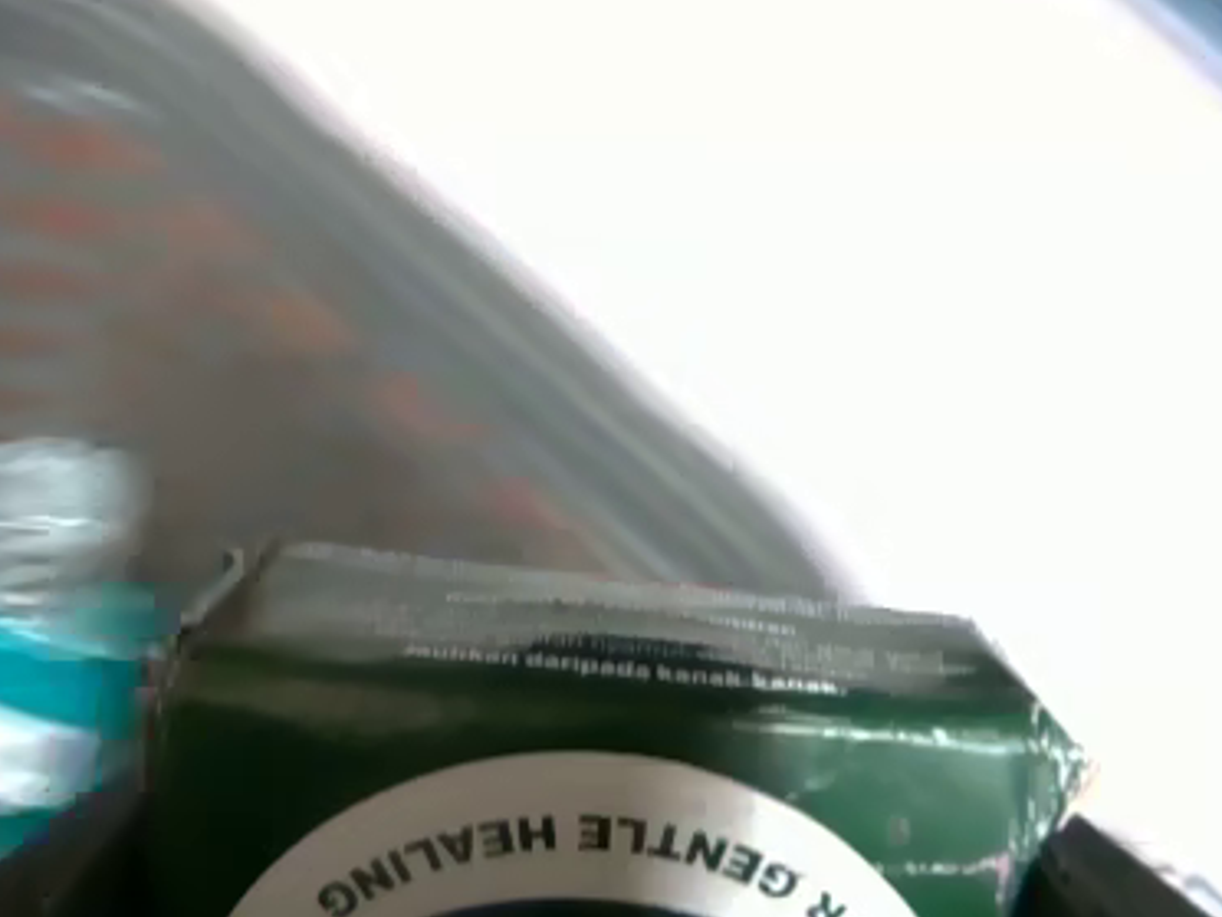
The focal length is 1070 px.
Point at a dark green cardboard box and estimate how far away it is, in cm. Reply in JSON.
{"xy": [609, 734], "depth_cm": 6.9}
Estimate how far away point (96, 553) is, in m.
0.266
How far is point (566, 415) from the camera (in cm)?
26.6
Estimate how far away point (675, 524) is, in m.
0.270
